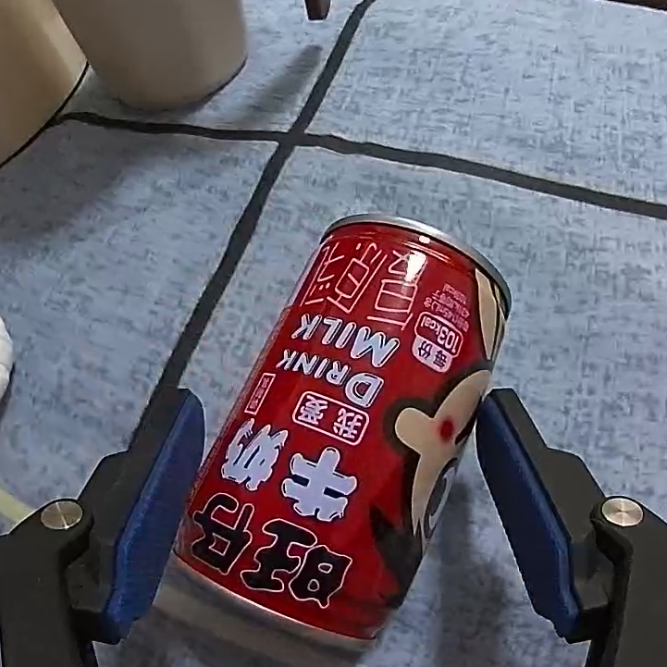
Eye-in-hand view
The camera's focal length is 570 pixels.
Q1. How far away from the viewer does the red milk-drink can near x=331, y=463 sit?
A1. 9.8 cm

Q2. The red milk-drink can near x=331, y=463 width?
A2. 4.6 cm

